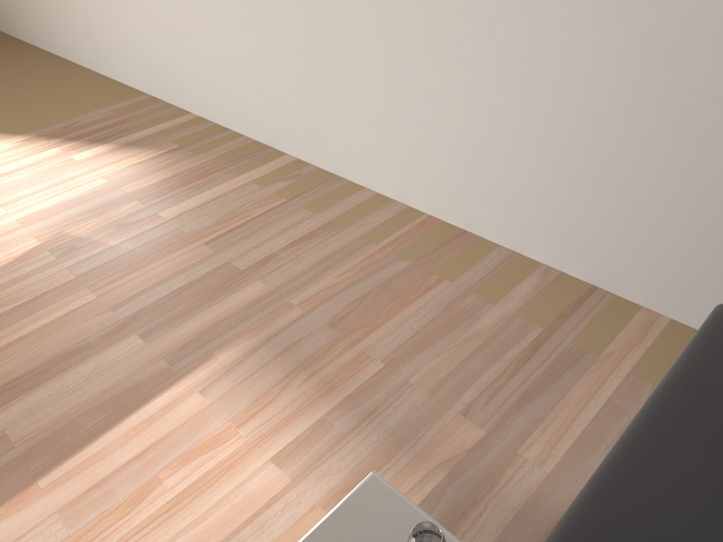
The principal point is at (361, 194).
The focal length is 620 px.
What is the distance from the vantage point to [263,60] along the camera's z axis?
9.24ft

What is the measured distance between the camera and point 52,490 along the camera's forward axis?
147cm

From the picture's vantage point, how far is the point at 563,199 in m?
1.95

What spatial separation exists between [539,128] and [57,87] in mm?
3354

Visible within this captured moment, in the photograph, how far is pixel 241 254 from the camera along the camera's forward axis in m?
2.27

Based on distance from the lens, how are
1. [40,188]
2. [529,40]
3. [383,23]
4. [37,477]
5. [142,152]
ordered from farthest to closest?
1. [142,152]
2. [40,188]
3. [383,23]
4. [529,40]
5. [37,477]

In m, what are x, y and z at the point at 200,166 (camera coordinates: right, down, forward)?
(-0.75, -0.13, 2.92)

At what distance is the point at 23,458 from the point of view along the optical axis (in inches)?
61.1

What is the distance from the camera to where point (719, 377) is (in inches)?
32.1

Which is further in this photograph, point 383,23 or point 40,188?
point 40,188

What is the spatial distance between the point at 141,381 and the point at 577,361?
1220 millimetres

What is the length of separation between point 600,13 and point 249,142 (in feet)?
6.27

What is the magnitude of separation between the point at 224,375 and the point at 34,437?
1.62 feet

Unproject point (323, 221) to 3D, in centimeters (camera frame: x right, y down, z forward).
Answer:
(-15, 11, 243)

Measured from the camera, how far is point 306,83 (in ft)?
8.72

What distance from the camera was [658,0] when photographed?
4.99 feet

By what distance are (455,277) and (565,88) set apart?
706mm

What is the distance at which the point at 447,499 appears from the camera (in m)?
1.39

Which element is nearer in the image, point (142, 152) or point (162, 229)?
point (162, 229)

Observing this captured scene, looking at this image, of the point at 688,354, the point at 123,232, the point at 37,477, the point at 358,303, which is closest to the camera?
the point at 688,354

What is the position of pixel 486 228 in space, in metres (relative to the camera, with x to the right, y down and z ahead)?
(0.45, 0.12, 2.24)

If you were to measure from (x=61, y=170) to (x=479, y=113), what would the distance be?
2042 mm

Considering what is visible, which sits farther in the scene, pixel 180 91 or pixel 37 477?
pixel 180 91
